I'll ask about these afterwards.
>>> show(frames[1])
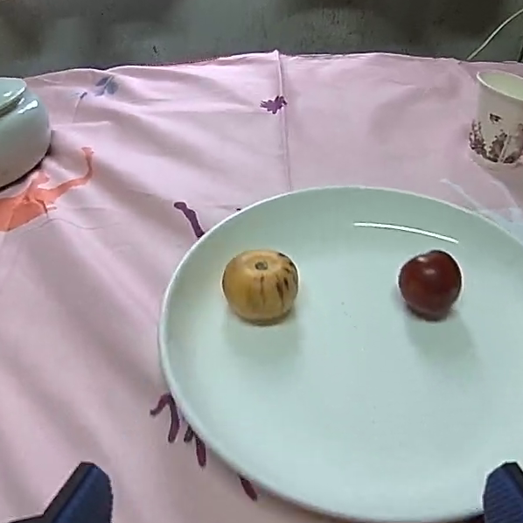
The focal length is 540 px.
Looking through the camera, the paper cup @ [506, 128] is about 45 centimetres away.
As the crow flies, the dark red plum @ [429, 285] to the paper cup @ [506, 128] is 23 centimetres.
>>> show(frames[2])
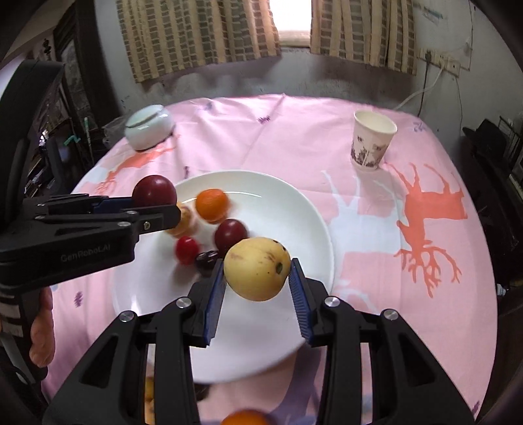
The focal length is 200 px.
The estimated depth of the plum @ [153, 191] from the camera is 14 centimetres.
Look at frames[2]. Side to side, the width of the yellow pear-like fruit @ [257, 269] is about 3 centimetres.
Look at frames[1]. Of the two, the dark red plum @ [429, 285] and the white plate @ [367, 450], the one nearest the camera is the white plate.
